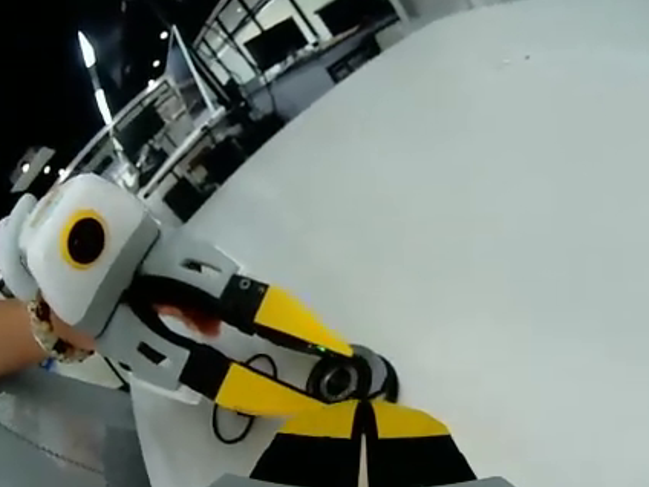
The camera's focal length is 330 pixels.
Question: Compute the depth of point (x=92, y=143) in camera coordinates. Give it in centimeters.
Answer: 413 cm

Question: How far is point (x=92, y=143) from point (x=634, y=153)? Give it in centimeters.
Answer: 590 cm

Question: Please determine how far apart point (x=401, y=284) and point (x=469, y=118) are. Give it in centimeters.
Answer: 19 cm

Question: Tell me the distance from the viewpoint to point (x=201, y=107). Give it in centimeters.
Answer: 70 cm

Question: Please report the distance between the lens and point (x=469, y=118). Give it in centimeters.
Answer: 27 cm

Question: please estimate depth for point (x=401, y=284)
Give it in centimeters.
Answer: 18 cm

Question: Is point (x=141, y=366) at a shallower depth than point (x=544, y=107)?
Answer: yep

